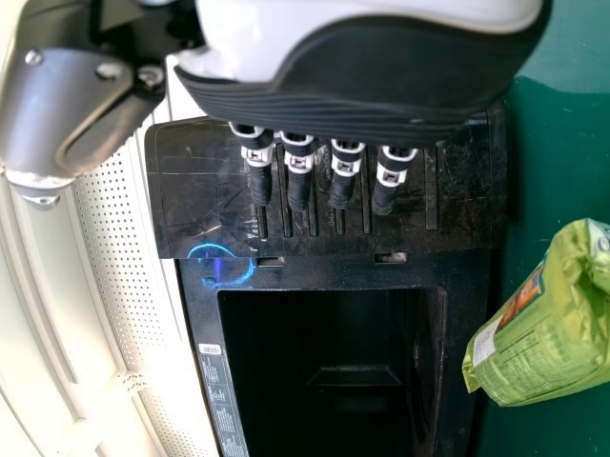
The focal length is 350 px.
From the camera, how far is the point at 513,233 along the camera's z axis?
242 mm

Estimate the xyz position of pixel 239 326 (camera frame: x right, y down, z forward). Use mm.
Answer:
(-84, 94, 312)

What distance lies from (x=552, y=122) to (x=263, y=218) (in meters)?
0.189

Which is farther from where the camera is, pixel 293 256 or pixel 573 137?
pixel 293 256

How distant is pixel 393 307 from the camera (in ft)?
1.867

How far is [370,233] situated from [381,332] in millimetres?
412

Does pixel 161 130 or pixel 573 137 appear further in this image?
pixel 161 130

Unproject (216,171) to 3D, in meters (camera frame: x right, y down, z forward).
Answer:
(-0.077, -0.035, 0.231)

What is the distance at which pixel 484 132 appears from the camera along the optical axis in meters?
0.213

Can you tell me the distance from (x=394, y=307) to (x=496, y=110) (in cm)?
41.2

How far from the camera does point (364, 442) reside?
0.475 meters

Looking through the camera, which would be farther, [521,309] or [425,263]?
[425,263]

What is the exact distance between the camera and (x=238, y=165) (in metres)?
0.229

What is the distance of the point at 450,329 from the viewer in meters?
0.274

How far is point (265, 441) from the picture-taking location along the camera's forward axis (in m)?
0.354

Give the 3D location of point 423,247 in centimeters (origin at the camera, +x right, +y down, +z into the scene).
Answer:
(6.2, 1.6, 23.3)

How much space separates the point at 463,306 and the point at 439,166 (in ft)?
0.390

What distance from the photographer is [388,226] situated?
9.13 inches

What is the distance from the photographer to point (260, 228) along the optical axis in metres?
0.238

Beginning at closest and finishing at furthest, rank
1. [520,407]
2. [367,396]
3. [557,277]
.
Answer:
[557,277]
[520,407]
[367,396]

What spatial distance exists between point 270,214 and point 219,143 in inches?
2.31

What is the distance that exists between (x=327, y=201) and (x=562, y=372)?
0.167 meters

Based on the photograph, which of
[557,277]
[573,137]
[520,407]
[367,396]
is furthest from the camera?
[367,396]
